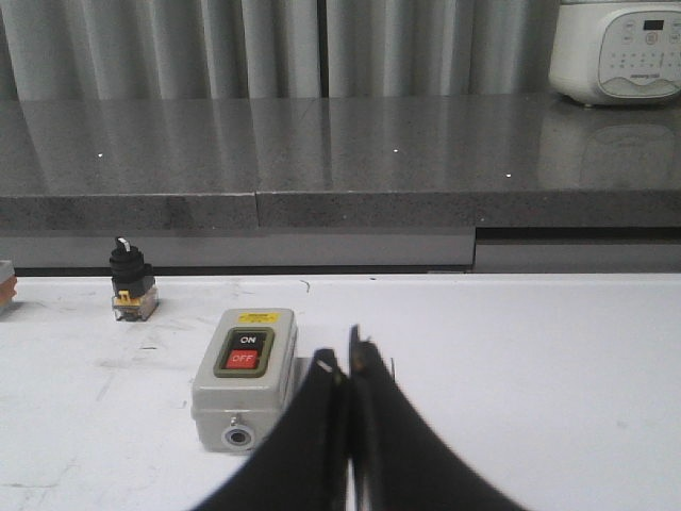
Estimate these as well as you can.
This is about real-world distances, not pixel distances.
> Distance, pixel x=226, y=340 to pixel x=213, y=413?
About 5.3 cm, straight-line.
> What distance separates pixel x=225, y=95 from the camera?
Close to 110.8 cm.
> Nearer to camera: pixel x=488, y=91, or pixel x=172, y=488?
Closer: pixel x=172, y=488
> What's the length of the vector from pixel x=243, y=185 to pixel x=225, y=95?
Estimated: 63.1 cm.
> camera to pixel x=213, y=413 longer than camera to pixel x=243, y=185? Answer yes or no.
No
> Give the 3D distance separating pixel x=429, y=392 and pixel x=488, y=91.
Approximately 88.0 cm.
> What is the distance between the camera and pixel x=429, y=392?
38.7 cm.
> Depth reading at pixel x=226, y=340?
That's 36.2 cm.
